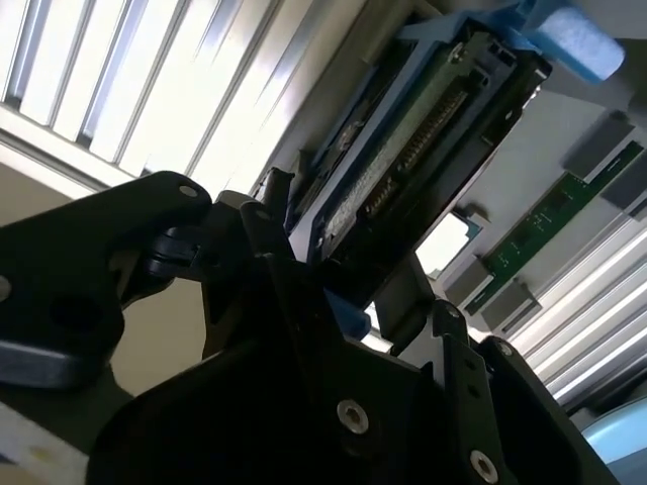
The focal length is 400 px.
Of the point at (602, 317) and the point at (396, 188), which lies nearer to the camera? point at (396, 188)
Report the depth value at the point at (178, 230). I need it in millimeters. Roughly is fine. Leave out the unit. 96
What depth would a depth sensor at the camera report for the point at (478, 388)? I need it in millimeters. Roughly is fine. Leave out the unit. 87
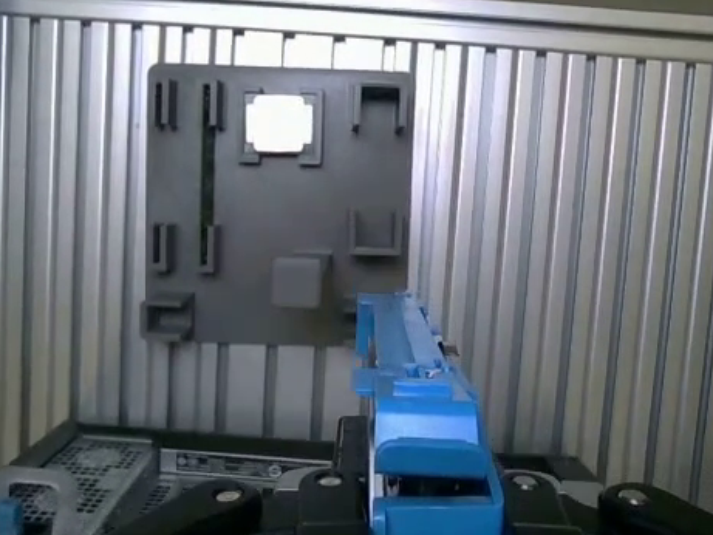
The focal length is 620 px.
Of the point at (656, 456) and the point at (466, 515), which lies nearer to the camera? point at (466, 515)
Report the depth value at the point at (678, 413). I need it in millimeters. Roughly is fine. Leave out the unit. 500
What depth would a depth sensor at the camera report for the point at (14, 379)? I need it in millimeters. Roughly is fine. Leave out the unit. 485
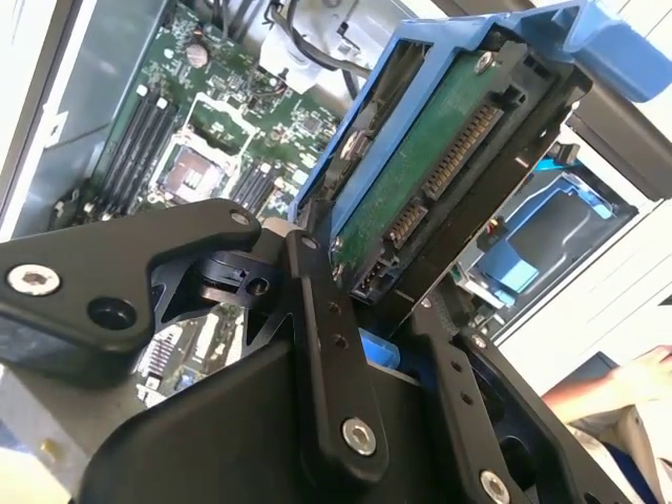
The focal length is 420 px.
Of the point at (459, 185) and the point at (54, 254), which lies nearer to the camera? point at (54, 254)
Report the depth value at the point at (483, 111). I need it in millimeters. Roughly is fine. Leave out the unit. 98
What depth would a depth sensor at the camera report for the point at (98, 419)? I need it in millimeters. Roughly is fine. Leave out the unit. 61
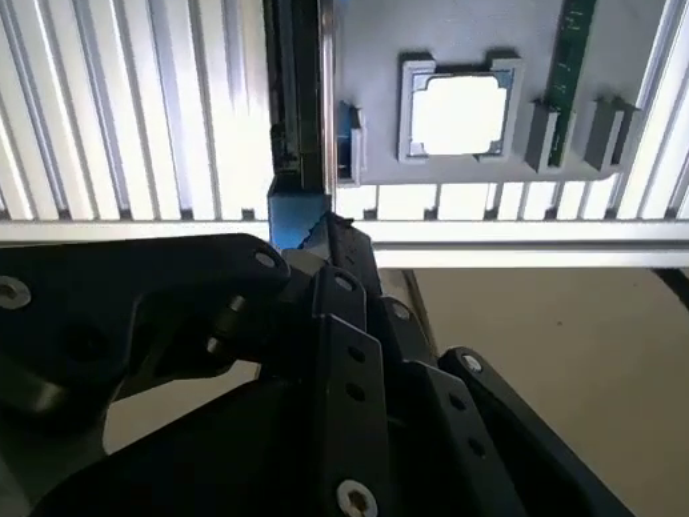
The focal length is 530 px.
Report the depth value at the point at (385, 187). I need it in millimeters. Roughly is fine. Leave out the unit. 337
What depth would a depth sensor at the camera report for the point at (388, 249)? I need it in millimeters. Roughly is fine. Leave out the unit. 353
